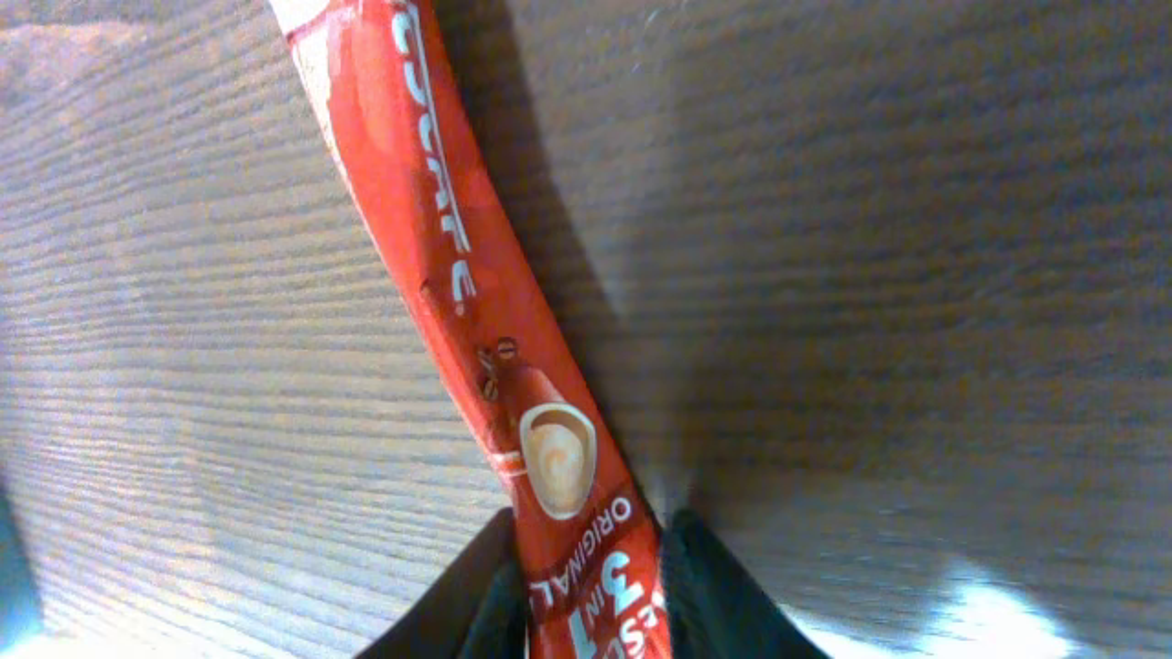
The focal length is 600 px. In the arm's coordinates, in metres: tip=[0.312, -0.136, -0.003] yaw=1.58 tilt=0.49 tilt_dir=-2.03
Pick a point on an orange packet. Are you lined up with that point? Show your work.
Orange packet: pixel (363, 43)
Spot straight below the gripper: (584, 540)
Error right in the image ≈ -0.030 m
Error up in the image ≈ 0.074 m
Image right, in the arm's axes = (cos(yaw), sin(yaw)) = (cos(1.58), sin(1.58)) = (-0.009, 1.000)
Image up, in the arm's axes = (-sin(yaw), cos(yaw)) = (-1.000, -0.009)
Move = error right × image right + error up × image up = -0.030 × (-0.009, 1.000) + 0.074 × (-1.000, -0.009) = (-0.074, -0.031) m
Target = tip + move = (0.312, -0.136) + (-0.074, -0.031) = (0.238, -0.167) m
Length of the move = √((-0.074)² + (-0.031)²) = 0.080 m
Lined up (within 0.02 m)? 0.080 ≥ 0.02, so no
